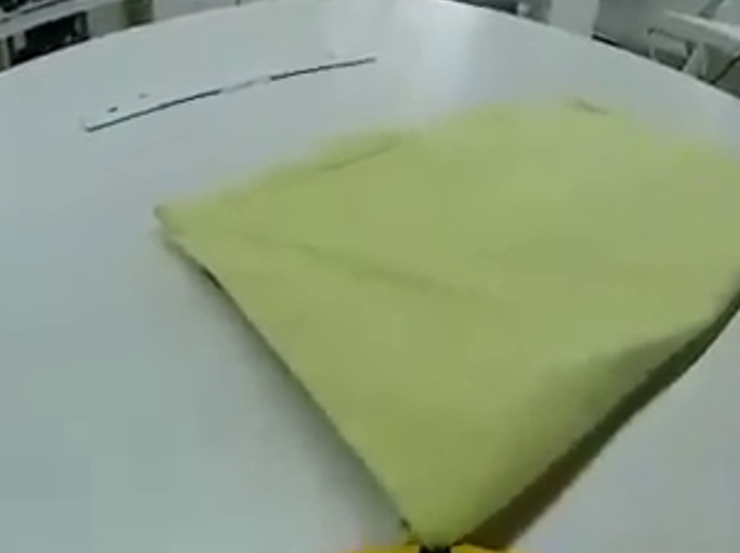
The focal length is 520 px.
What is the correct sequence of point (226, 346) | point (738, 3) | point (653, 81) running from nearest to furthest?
1. point (226, 346)
2. point (653, 81)
3. point (738, 3)

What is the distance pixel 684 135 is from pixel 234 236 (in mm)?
391

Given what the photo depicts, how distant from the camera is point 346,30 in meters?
0.65

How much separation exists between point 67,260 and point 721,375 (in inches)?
12.16

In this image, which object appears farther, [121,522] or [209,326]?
[209,326]

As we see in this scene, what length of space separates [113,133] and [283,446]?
1.084 feet

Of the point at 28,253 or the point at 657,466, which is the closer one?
the point at 657,466

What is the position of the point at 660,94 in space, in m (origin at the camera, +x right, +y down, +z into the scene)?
(0.322, -0.217, 0.497)

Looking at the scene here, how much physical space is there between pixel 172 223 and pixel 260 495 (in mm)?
152

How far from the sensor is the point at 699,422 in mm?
154

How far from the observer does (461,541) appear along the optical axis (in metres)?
0.12

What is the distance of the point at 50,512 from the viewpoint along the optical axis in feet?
0.42

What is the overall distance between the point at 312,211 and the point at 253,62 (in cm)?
34.6

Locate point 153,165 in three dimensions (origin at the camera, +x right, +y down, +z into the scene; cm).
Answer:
(-14.4, -7.5, 31.6)

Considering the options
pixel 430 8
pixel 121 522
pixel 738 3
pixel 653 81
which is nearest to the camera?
pixel 121 522

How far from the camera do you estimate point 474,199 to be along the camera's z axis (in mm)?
261

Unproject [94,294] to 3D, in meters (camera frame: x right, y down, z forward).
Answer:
(-0.127, 0.006, 0.213)

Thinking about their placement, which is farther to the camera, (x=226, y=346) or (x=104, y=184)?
(x=104, y=184)

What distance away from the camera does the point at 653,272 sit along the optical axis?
0.695 ft

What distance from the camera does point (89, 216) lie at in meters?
0.27

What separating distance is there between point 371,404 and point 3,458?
0.14 metres

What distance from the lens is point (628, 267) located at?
0.21 metres

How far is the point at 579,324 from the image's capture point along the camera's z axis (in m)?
0.18
